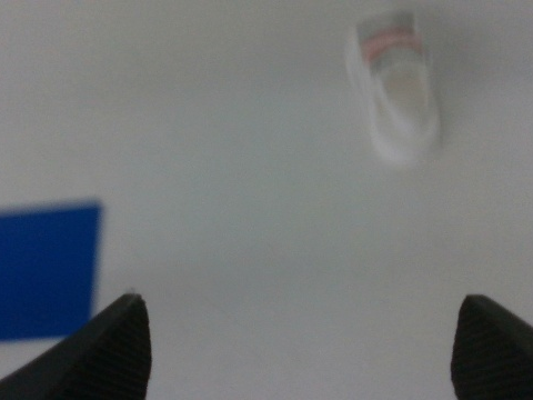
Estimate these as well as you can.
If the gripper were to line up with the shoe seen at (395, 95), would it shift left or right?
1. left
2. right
2.
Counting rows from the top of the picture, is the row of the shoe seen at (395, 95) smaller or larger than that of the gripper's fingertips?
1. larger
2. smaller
2.
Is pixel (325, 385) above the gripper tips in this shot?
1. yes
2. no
2.
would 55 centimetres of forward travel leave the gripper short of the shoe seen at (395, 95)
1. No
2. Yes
1.
